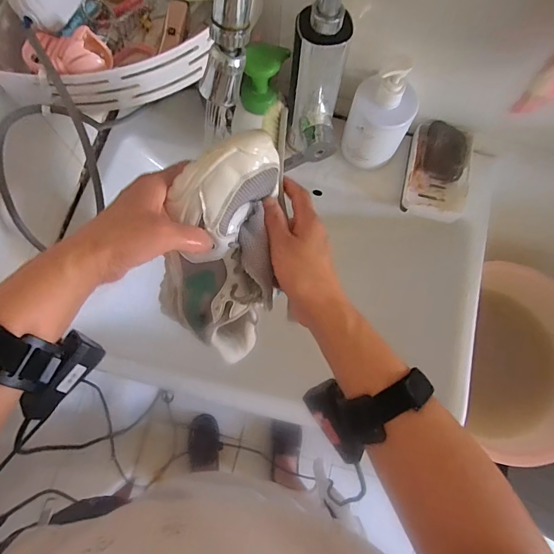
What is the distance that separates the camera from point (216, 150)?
0.306 metres

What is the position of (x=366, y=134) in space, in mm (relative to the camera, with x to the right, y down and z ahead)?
(118, -187, 517)

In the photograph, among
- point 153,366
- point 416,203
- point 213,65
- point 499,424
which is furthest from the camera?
point 153,366

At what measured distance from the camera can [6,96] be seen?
389 millimetres

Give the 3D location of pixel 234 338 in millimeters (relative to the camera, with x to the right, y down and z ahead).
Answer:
(-51, 74, 472)

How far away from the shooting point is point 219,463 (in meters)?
1.243

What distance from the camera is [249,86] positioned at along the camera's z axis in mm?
479

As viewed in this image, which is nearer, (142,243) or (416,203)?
(142,243)

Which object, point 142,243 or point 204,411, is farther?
point 204,411

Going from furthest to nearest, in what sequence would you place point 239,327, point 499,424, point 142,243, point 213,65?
1. point 499,424
2. point 239,327
3. point 142,243
4. point 213,65

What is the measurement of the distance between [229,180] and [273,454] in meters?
1.094

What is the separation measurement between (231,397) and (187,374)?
166mm

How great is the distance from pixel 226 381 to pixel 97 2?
1059mm

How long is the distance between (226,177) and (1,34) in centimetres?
27.6

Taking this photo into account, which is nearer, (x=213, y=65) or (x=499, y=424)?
(x=213, y=65)

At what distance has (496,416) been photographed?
0.839 metres

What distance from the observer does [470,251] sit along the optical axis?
555mm

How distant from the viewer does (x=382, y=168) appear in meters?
0.573

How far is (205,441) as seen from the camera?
3.520 feet

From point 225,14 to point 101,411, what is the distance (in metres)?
0.739

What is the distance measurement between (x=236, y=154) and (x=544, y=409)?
2.645 ft

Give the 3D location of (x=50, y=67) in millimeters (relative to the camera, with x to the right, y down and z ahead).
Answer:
(-203, -187, 353)

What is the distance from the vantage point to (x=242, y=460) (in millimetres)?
1241
